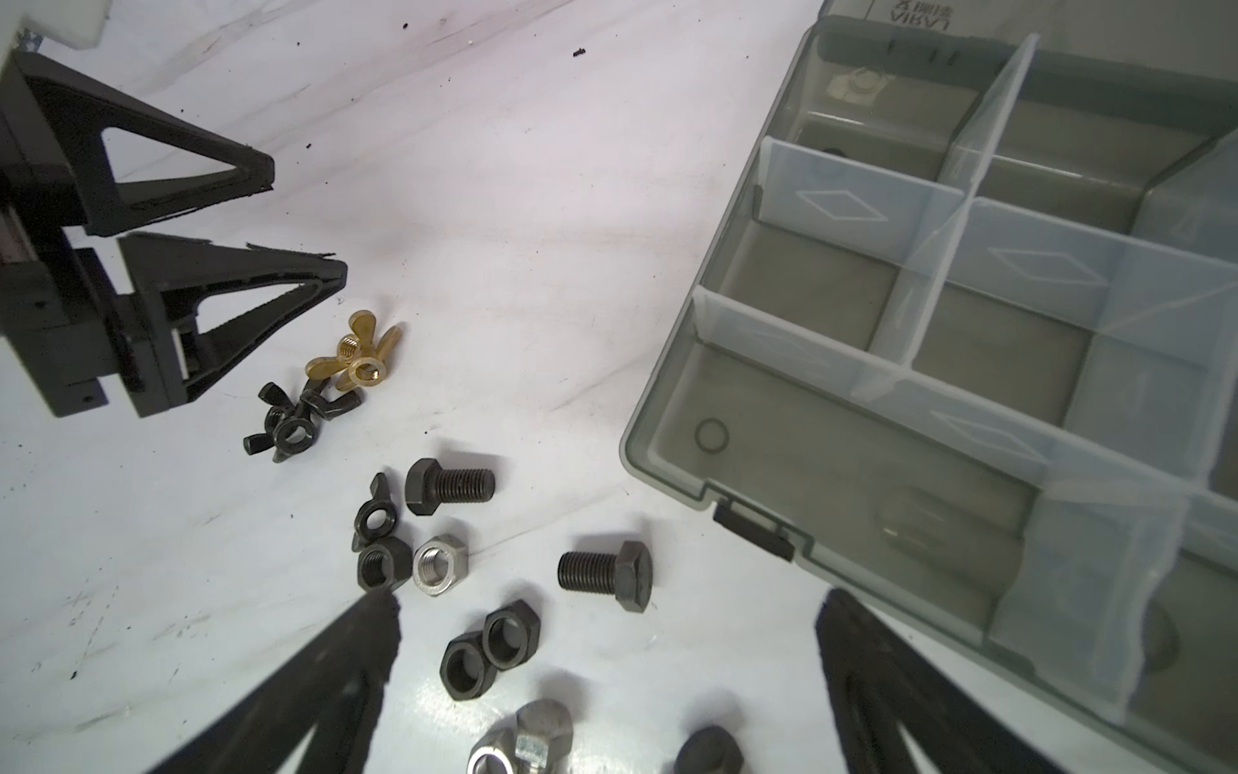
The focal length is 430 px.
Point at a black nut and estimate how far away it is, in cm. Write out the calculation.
Position in the image: (387, 563)
Edges: (357, 564), (412, 562)
Size in the image = sqrt((412 - 357)^2 + (564 - 562)^2) = 55 px
Actual size ≈ 2.8 cm
Depth = focal length * actual size / size in the image = 430 * 2.8 / 55 = 21.9 cm
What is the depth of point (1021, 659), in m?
0.149
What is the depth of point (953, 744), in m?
0.060
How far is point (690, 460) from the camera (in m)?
0.206
